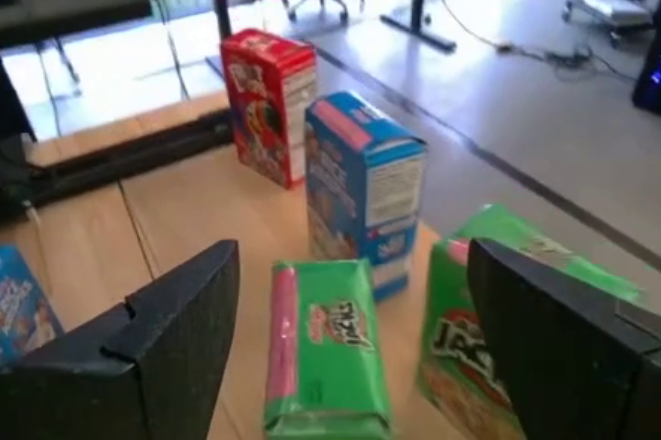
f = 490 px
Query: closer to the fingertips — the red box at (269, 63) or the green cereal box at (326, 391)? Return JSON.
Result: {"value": "green cereal box"}
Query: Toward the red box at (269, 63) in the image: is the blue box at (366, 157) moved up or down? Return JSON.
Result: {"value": "up"}
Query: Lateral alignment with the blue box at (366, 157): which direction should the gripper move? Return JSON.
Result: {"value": "right"}
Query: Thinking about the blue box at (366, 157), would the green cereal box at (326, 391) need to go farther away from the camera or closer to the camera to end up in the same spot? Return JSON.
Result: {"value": "farther"}
